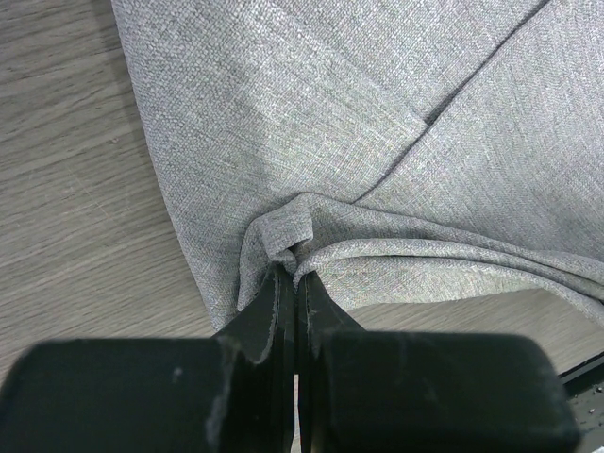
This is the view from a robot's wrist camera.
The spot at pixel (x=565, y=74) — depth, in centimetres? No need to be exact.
Around 16 cm.

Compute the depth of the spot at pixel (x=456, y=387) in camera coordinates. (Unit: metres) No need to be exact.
The camera is 0.03 m from the spot at pixel (x=456, y=387).

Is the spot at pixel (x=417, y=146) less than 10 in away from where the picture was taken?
Yes.

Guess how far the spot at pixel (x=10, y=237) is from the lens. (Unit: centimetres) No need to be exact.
Its depth is about 12 cm.

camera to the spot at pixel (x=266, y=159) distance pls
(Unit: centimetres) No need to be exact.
13 cm or so.

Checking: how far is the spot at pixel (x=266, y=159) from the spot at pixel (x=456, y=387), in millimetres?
That's roughly 113 mm.

